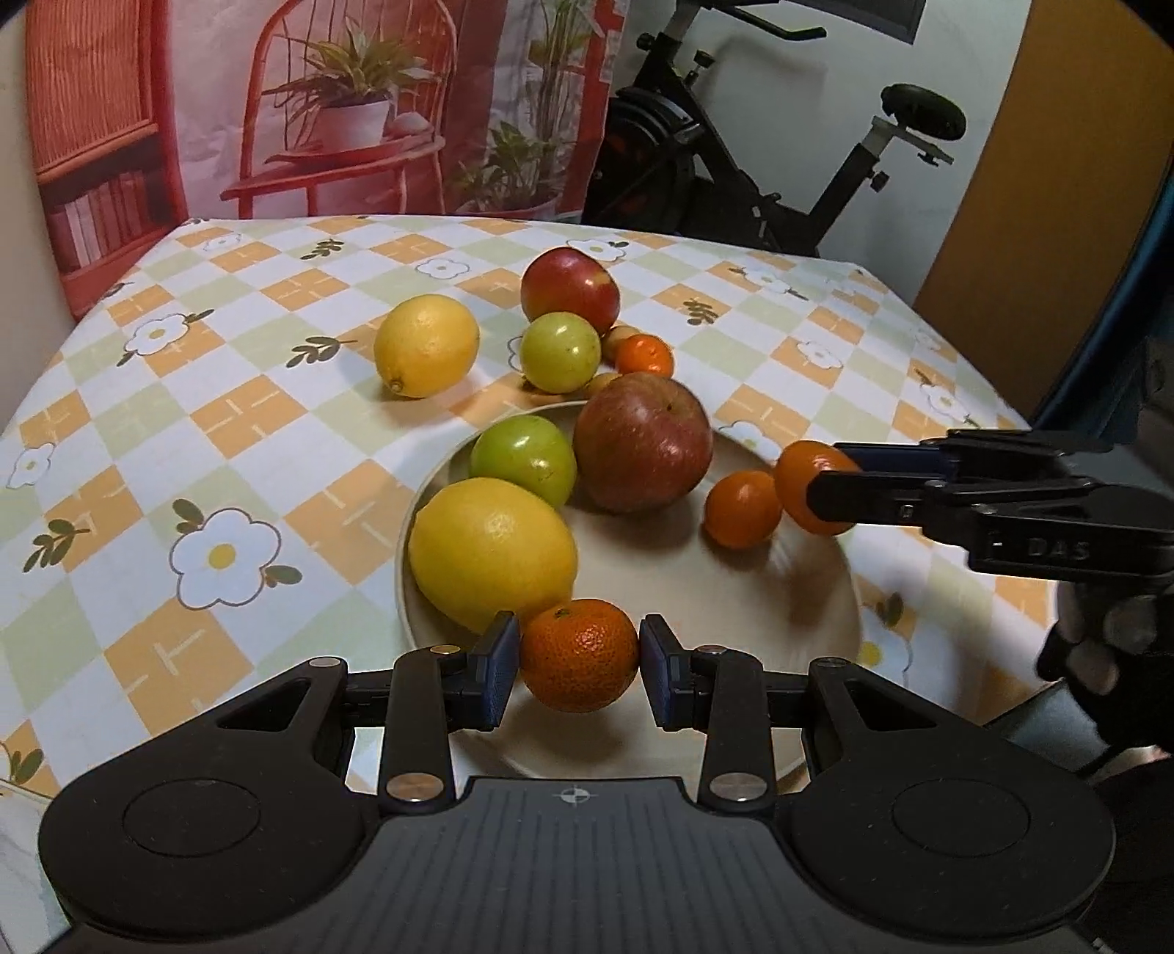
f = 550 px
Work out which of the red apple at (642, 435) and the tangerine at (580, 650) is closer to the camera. the tangerine
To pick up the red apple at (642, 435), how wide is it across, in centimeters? 6.1 cm
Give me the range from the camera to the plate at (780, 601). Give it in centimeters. 23.7 cm
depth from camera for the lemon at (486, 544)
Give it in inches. 6.8 in
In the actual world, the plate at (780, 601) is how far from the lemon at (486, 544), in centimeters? 14.2 cm
